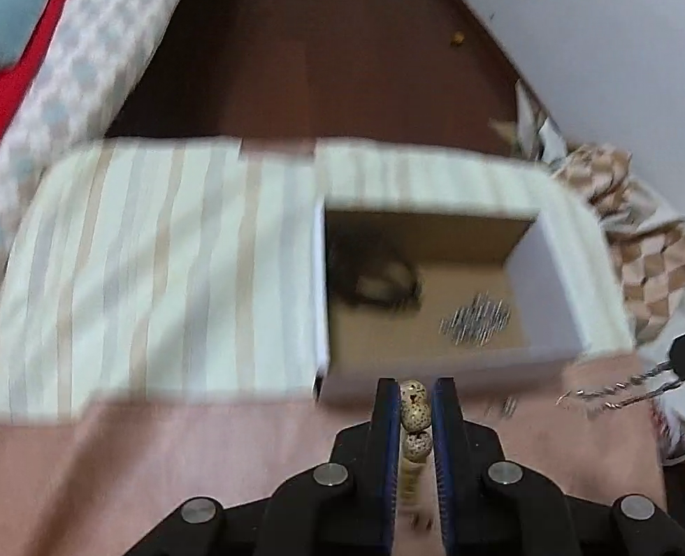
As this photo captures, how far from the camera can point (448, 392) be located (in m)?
0.112

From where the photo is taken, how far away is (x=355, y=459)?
8.9cm

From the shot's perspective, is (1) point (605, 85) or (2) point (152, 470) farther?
(1) point (605, 85)

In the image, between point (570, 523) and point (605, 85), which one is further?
point (605, 85)

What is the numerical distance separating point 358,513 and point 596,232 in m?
0.428

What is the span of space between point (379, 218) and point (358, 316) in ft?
0.248

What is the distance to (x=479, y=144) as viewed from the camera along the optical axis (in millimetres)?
1180

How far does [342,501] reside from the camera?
75 mm

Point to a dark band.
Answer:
(375, 279)

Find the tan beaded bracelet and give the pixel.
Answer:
(414, 411)

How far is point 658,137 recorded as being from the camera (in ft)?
2.489

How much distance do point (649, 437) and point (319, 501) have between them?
364mm

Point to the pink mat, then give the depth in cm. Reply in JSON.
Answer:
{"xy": [164, 466], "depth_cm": 24.8}

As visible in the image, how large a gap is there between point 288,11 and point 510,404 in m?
1.716

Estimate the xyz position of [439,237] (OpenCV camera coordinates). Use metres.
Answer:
(0.075, -0.032, 0.324)

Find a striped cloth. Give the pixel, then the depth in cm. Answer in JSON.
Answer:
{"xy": [164, 279], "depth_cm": 31.3}

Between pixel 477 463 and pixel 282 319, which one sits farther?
pixel 282 319

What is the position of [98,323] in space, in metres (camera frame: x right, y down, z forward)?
(-0.189, 0.034, 0.288)

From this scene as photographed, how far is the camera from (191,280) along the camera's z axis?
1.021ft

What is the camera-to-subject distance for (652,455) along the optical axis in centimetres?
28.1

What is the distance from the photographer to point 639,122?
81.2 cm

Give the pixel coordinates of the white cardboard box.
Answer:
(450, 362)
